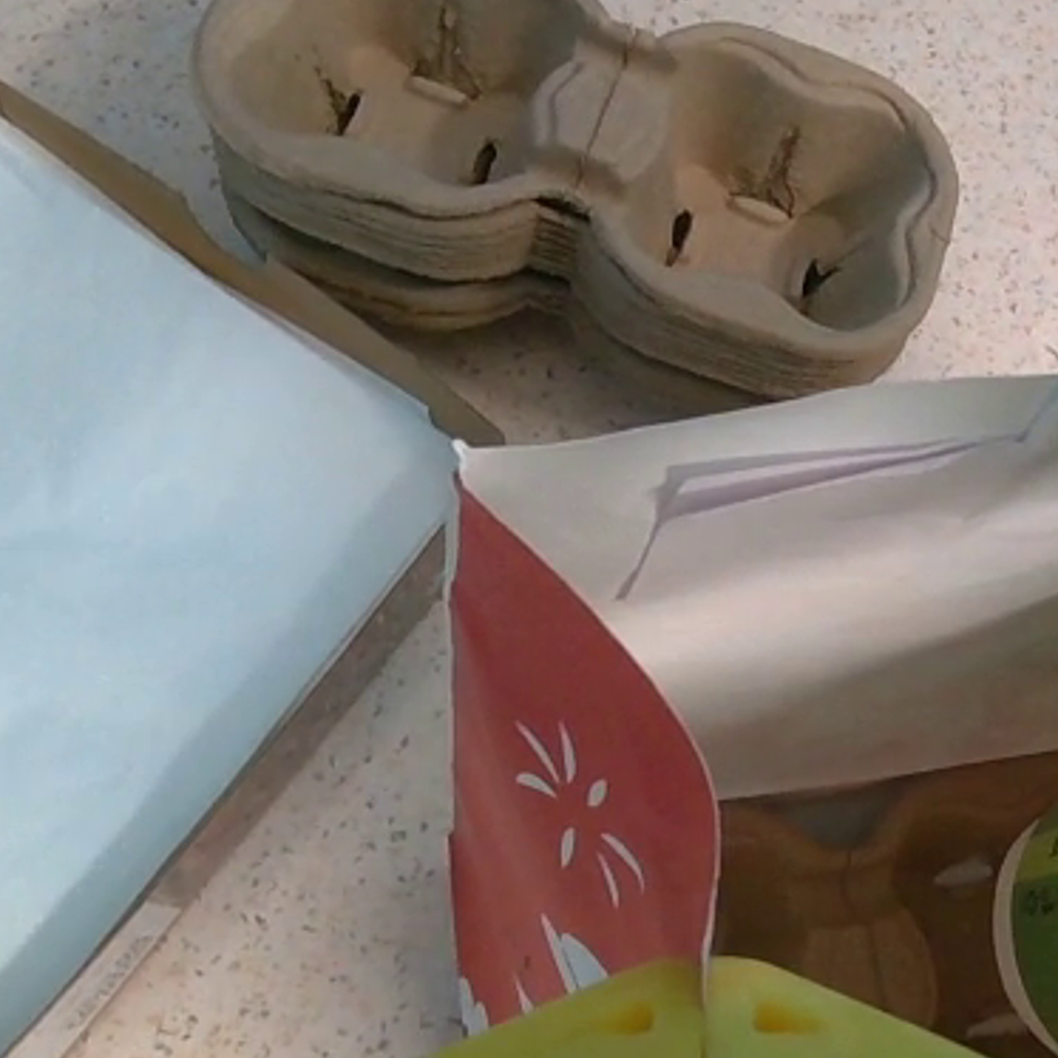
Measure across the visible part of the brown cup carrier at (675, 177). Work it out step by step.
Physical size ≈ 21.1 cm
Edge pixels: (196, 77), (945, 234)
Apparent size = √((945 - 196)² + (234 - 77)²) = 765 px
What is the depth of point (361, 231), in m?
0.303
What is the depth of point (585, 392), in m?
0.387
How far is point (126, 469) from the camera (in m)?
0.318
